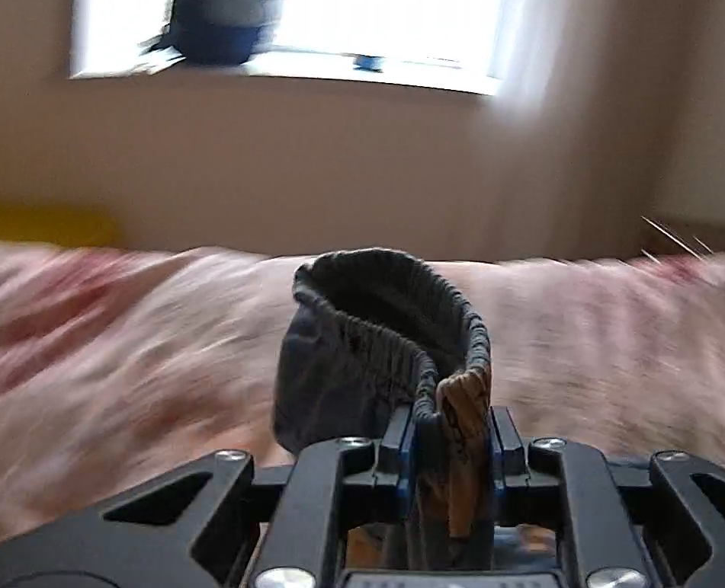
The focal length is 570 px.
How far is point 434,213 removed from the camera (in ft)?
5.850

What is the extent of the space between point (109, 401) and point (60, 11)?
1.491m

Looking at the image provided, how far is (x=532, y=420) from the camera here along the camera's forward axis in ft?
1.312

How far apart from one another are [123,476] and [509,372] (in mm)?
299

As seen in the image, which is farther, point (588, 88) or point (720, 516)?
point (588, 88)

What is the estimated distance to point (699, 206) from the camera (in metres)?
1.516

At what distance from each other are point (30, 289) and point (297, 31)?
199.7 centimetres

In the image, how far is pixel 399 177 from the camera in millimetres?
1714

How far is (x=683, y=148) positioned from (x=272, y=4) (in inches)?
54.89

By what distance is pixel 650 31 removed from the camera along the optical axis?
1430 mm

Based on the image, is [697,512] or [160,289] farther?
[160,289]

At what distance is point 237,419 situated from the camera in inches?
14.70

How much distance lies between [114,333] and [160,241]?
1.365m

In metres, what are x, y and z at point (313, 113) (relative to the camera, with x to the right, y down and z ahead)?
(-0.151, -0.520, 1.586)

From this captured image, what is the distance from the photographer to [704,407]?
0.408 meters

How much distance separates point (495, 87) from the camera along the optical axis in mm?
1633

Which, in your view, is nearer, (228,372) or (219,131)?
(228,372)

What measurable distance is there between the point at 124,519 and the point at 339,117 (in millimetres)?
1622

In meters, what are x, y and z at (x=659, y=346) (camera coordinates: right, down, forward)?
(0.273, 0.051, 0.474)

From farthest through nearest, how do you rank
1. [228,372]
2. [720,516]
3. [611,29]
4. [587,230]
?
[587,230]
[611,29]
[228,372]
[720,516]

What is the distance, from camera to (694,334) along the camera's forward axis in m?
0.496

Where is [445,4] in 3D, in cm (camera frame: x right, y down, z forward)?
(31.6, -122.1, 214.9)

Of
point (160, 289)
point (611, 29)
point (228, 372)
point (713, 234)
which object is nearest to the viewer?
point (228, 372)
